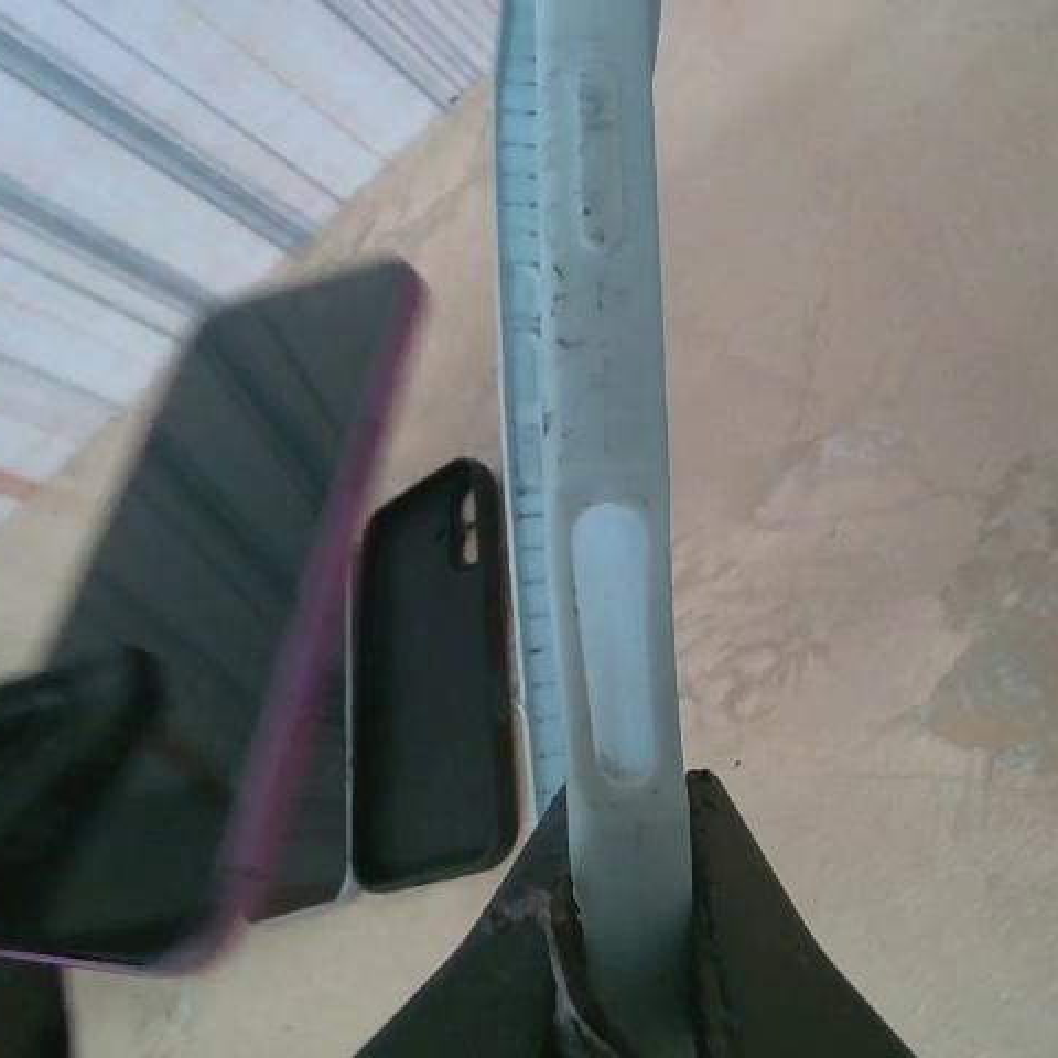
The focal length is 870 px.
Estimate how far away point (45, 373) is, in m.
0.58
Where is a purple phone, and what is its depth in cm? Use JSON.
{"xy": [221, 567], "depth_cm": 17.0}
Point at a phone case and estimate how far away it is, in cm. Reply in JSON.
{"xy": [435, 772], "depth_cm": 29.8}
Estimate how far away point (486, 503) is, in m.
0.32
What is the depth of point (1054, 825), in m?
0.18
